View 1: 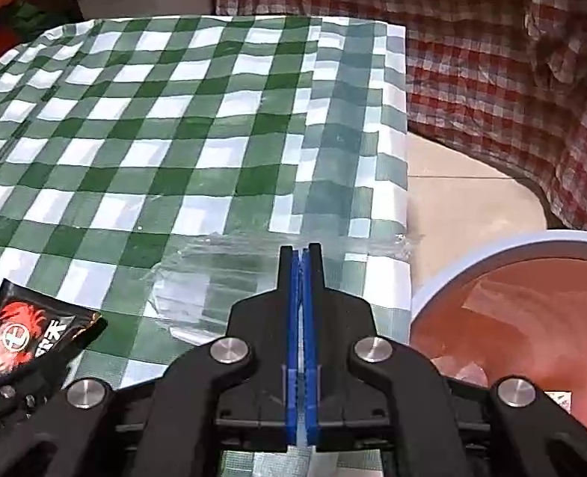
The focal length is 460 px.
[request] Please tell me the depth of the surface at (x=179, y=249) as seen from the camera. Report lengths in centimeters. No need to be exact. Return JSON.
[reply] {"value_cm": 26}
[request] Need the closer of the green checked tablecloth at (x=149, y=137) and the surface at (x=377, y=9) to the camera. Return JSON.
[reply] {"value": "green checked tablecloth at (x=149, y=137)"}
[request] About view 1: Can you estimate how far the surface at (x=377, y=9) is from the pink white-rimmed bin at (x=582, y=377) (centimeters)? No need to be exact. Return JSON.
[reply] {"value_cm": 62}
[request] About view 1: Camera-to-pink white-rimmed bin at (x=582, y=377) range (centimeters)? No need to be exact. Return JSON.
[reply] {"value_cm": 33}
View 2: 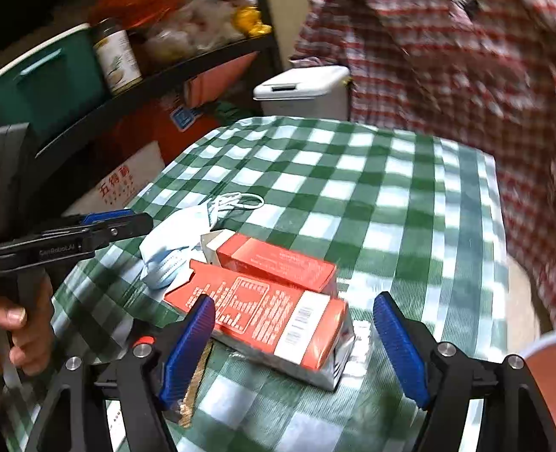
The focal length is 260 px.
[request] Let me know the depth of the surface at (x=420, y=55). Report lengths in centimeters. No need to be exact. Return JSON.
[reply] {"value_cm": 45}
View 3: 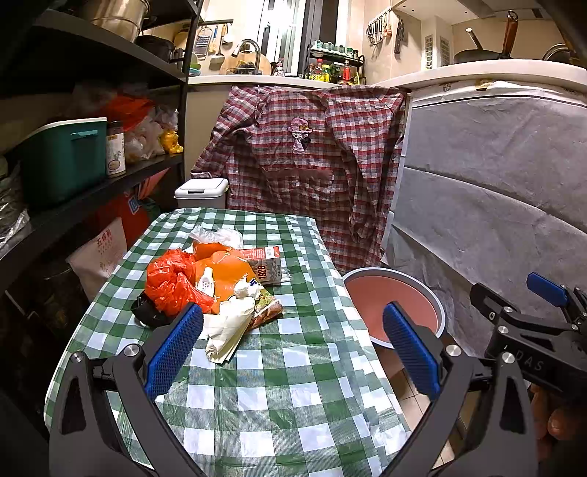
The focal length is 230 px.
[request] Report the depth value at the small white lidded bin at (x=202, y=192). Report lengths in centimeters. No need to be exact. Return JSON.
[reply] {"value_cm": 78}
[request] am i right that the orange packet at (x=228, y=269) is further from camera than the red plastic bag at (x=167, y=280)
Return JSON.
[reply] {"value": true}
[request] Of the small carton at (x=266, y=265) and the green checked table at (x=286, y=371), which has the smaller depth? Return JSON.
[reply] {"value": "green checked table"}
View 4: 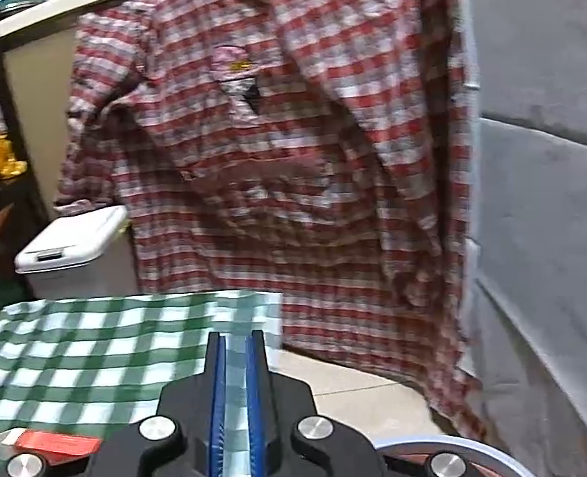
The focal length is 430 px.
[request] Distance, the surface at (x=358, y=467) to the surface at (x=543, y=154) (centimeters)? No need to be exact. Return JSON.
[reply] {"value_cm": 34}
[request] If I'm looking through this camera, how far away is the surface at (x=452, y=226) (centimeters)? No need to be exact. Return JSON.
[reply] {"value_cm": 55}
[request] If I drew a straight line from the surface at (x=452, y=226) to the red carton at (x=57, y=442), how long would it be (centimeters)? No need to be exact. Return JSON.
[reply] {"value_cm": 52}
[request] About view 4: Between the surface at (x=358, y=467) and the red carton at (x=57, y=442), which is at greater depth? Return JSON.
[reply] {"value": "red carton at (x=57, y=442)"}
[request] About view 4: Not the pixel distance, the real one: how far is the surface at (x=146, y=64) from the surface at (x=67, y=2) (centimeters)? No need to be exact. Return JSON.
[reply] {"value_cm": 24}
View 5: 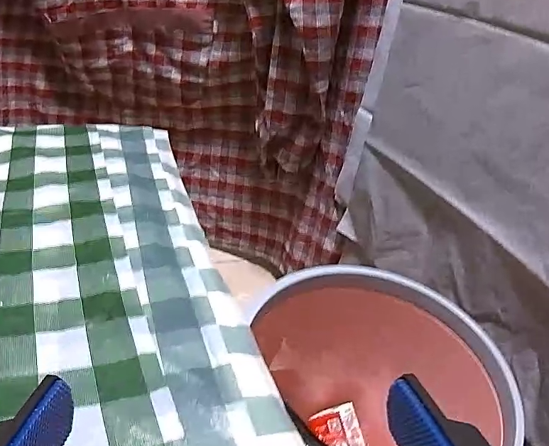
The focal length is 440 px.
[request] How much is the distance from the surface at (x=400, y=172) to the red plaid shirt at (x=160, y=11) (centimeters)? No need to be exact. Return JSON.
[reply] {"value_cm": 44}
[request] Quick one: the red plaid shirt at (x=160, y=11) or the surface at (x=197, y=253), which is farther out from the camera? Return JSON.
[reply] {"value": "red plaid shirt at (x=160, y=11)"}
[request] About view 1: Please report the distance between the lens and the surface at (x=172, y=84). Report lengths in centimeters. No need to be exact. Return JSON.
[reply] {"value_cm": 38}
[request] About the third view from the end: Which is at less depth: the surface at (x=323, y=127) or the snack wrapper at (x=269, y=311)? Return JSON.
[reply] {"value": "snack wrapper at (x=269, y=311)"}
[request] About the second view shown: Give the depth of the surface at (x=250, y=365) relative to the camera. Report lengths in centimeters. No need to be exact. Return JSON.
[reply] {"value_cm": 16}
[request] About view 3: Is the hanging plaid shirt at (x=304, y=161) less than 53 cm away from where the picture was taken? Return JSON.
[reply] {"value": false}
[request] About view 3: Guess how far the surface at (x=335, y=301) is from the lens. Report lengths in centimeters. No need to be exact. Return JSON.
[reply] {"value_cm": 37}
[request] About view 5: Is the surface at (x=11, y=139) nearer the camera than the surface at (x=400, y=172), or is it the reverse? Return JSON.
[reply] {"value": "surface at (x=11, y=139)"}
